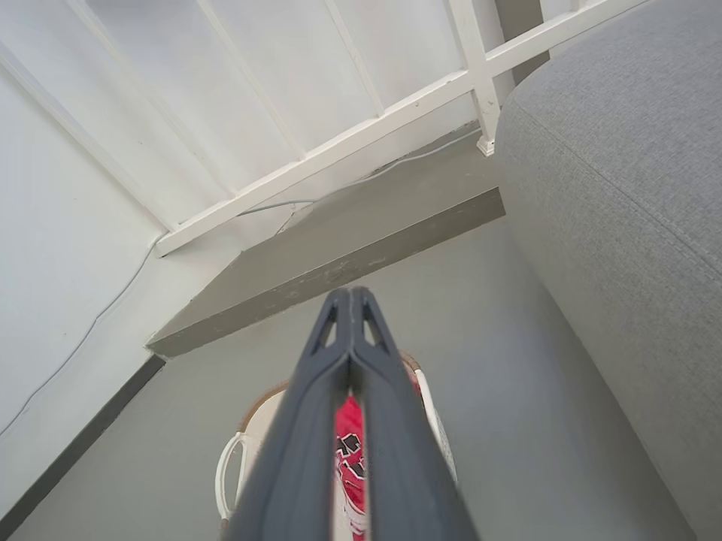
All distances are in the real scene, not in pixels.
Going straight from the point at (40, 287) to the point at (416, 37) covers 107.3 centimetres.
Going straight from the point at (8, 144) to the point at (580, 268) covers 102.6 centimetres.
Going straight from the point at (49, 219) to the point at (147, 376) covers 47.6 centimetres.
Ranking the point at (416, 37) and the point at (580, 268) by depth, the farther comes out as the point at (416, 37).
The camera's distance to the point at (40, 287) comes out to 77.8 centimetres.
